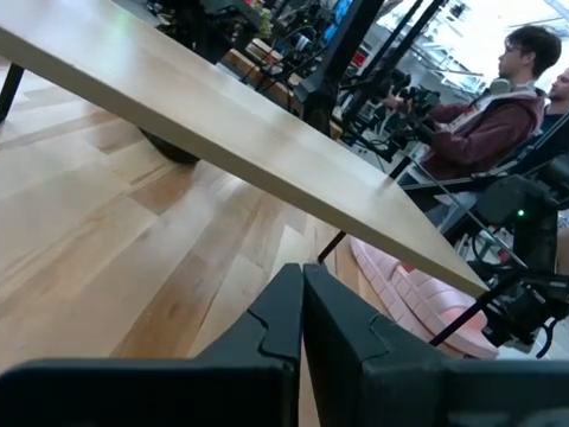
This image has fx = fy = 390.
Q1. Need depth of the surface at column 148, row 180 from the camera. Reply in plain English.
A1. About 43.4 cm from the camera.

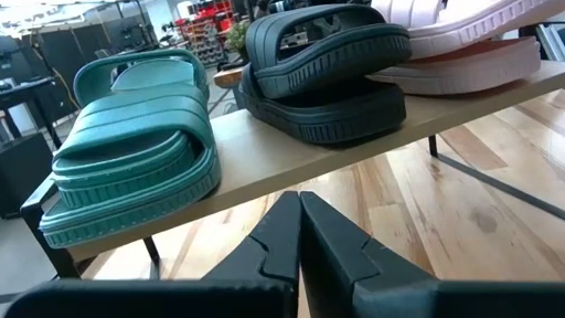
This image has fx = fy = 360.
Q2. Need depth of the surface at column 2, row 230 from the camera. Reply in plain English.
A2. About 277.2 cm from the camera.

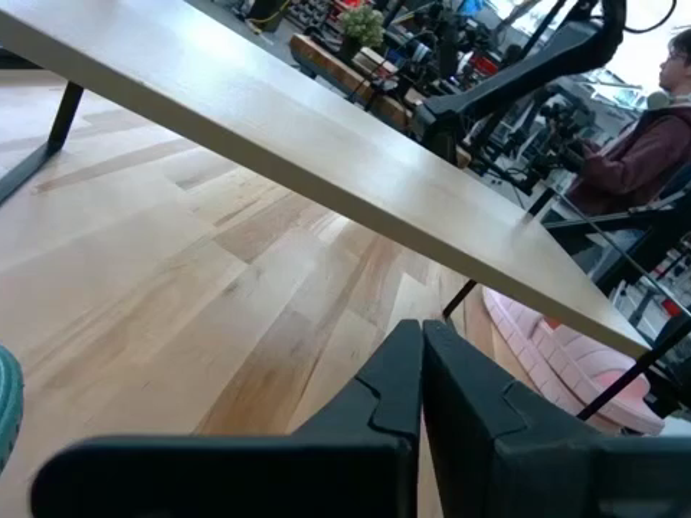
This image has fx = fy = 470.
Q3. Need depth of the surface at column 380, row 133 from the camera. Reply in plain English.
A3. About 36.5 cm from the camera.

